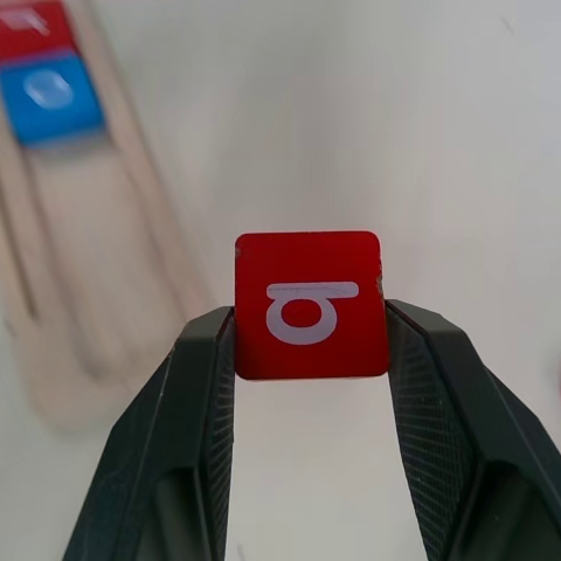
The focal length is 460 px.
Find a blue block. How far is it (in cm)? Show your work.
Pixel: (50, 99)
Endpoints: (5, 108), (93, 87)
Apparent span = √((93 - 5)² + (108 - 87)²) = 90 px
Actual span ≈ 3.3 cm
Distance from the camera = focal length · actual span / apparent span = 460 · 3.3 / 90 = 16.9 cm
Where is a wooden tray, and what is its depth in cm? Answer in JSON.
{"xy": [99, 281], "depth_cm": 16.3}
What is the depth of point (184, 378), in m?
0.070
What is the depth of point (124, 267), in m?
0.165
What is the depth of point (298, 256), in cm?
10.3
